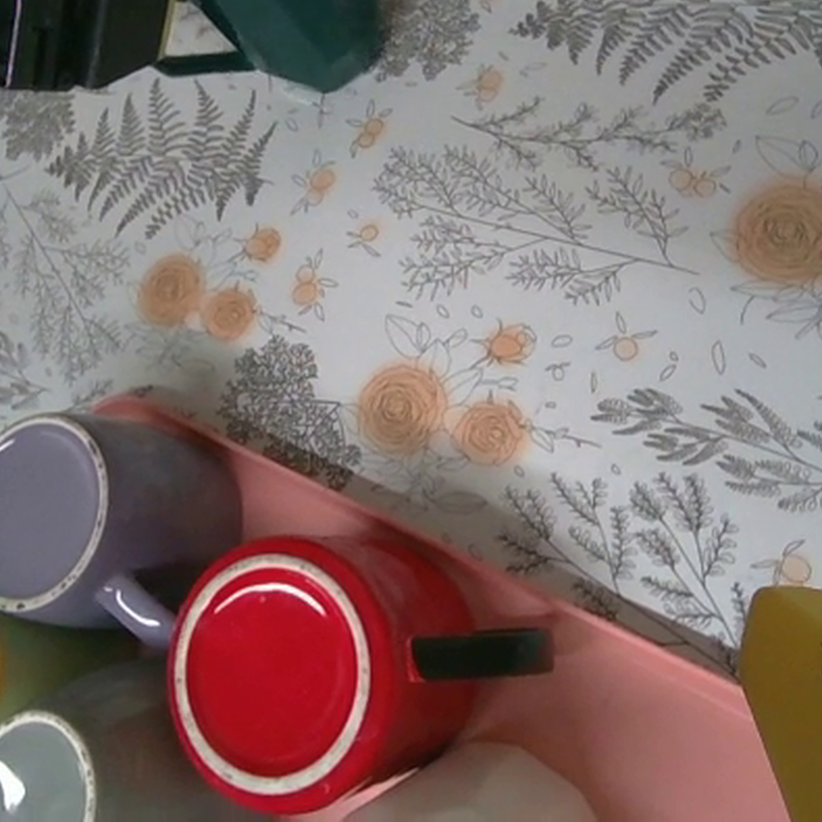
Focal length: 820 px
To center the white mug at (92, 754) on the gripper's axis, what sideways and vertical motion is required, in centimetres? left 8.3 centimetres, down 15.5 centimetres
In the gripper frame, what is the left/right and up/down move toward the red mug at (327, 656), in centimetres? left 1.0 centimetres, down 12.5 centimetres
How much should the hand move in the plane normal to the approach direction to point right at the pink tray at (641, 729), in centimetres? right 9.8 centimetres, down 17.6 centimetres
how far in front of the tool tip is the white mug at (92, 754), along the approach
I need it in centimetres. 10.0 centimetres
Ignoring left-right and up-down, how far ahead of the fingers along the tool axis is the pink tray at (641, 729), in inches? 4.9 inches
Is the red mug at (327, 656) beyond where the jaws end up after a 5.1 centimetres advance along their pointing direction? yes
